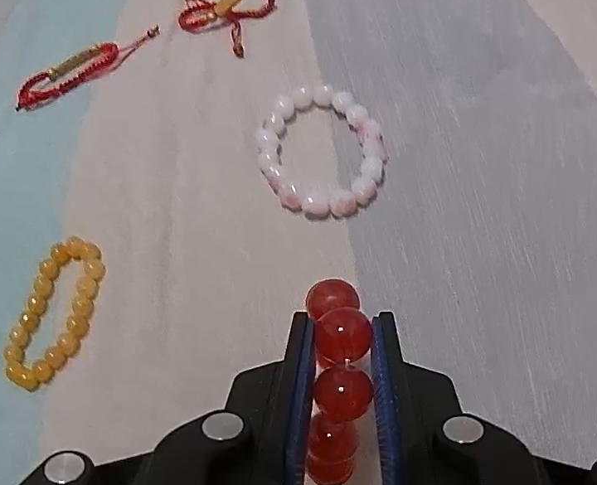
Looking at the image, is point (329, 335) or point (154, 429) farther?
point (154, 429)

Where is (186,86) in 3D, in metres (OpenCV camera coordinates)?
(-0.070, -0.094, 0.298)

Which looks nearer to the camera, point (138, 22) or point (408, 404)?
point (408, 404)

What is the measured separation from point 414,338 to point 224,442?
135mm

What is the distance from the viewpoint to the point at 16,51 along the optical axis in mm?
383

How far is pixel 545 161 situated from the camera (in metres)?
0.228

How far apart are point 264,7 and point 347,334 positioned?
0.280 meters

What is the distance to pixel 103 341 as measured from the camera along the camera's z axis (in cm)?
22.2

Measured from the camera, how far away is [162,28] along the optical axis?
342 mm

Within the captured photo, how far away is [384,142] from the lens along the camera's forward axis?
25.0 centimetres

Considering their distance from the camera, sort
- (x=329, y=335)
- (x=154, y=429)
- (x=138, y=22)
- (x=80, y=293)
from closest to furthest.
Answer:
(x=329, y=335) < (x=154, y=429) < (x=80, y=293) < (x=138, y=22)

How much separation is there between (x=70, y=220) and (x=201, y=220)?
79 mm

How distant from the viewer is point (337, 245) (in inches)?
8.90

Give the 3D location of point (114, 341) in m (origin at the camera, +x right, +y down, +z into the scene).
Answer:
(-0.085, 0.046, 0.221)

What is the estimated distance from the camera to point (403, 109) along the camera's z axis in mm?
259

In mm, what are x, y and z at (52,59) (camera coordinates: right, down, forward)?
(-200, -141, 357)

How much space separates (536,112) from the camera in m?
0.243

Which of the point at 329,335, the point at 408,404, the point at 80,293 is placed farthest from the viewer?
the point at 80,293

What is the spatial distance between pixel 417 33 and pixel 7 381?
0.305 metres

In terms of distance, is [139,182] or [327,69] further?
[327,69]

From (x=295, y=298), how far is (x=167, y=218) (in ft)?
0.261

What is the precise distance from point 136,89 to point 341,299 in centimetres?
23.6

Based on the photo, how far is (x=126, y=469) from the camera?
7.6cm
